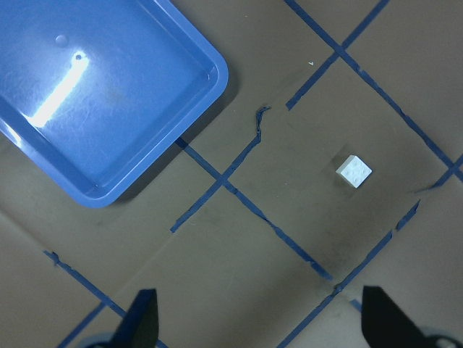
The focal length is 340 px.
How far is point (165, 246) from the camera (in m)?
0.477
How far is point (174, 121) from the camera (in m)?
0.451
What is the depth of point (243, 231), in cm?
48.0
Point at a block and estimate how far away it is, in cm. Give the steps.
Pixel: (352, 170)
Endpoints: (344, 162), (363, 180)
Size in the image = sqrt((363 - 344)^2 + (180 - 162)^2) = 26 px
Real size: about 3.6 cm
Depth = focal length * real size / size in the image = 340 * 3.6 / 26 = 47.1 cm
